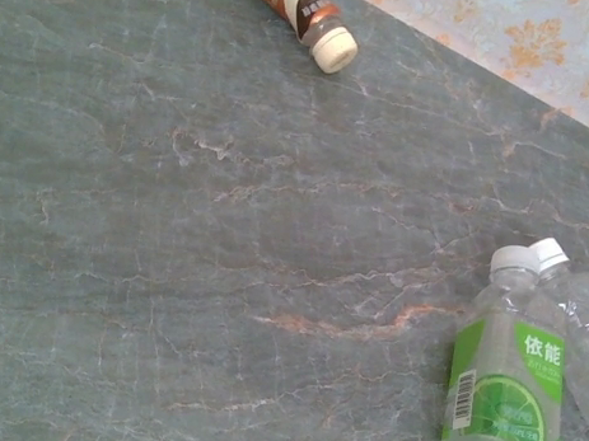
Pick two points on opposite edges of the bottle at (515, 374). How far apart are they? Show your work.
True size ≈ 6.3 cm
Endpoints: (452, 367), (561, 380)
Apparent size = √((561 - 452)² + (380 - 367)²) = 110 px
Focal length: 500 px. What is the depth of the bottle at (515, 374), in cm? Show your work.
Depth = focal length · true size / apparent size = 500 · 6.3 / 110 = 28.6 cm
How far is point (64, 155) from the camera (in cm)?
29.2
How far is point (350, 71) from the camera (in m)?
0.40
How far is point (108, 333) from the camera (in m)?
0.27
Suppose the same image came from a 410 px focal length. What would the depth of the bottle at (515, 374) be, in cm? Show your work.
Depth = focal length · true size / apparent size = 410 · 6.3 / 110 = 23.5 cm
